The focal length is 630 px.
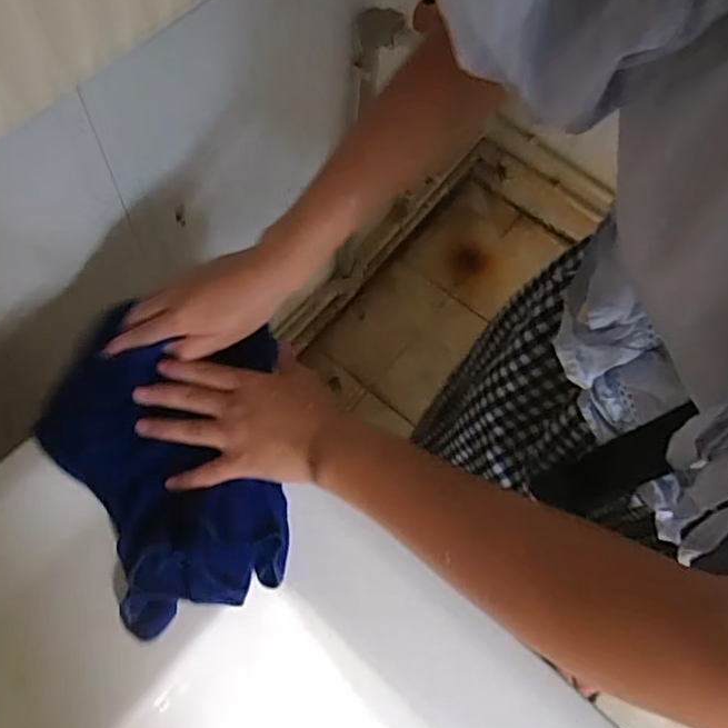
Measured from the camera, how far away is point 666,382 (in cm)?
37.9

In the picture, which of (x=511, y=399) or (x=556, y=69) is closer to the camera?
(x=556, y=69)

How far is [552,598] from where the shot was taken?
0.931ft

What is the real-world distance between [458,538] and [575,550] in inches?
2.02

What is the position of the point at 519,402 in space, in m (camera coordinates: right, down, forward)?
(0.130, 0.032, 0.556)

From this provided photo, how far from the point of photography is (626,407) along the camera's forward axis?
0.41 m

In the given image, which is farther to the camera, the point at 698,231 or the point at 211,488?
the point at 211,488

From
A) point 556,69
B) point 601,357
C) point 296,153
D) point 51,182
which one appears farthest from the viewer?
point 296,153

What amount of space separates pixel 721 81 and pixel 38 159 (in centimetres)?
44.9

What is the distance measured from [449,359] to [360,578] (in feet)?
3.07

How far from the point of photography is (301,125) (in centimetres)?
71.5

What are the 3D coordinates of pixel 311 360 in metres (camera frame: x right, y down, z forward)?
(-0.113, -0.009, 1.310)

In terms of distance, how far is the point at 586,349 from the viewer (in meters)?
0.39

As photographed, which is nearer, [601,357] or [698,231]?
[698,231]

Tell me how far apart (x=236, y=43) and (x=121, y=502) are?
0.44m

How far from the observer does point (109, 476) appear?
42.8 cm

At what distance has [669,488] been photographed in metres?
0.39

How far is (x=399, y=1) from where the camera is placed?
68.9 cm

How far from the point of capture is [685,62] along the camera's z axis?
0.670ft

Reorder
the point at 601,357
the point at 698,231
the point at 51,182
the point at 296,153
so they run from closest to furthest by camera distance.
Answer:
the point at 698,231, the point at 601,357, the point at 51,182, the point at 296,153

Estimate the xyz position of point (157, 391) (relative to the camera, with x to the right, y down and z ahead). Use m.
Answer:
(-0.150, 0.020, 0.441)

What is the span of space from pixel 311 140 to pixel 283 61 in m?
0.11

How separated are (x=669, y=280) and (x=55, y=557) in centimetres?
40.2
